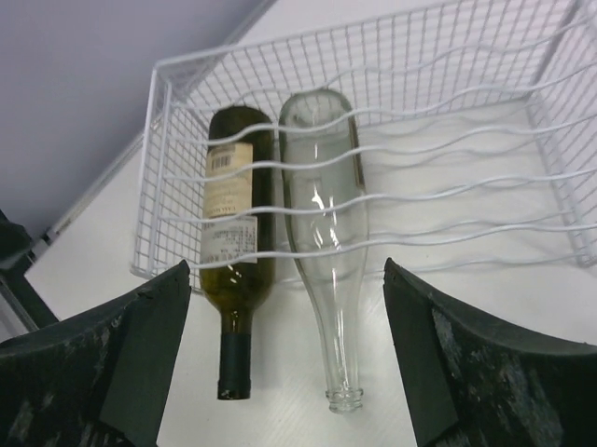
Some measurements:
Q: how far are the fingertips from the label at (230,239)? Answer in a sentence.
Measured at the fingertips, my distance to the label at (230,239) is 19.6 cm.
Q: how far are the fingertips from the bottle at (239,286)? Answer in a sentence.
Measured at the fingertips, my distance to the bottle at (239,286) is 19.3 cm.
